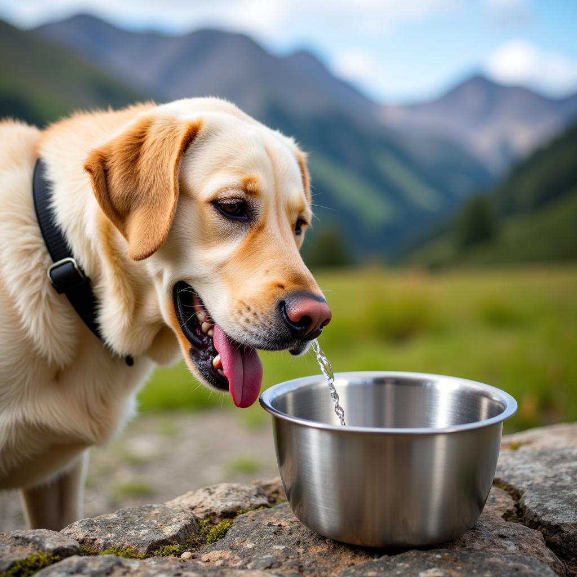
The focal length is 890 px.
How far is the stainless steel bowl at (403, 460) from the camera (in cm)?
60.8
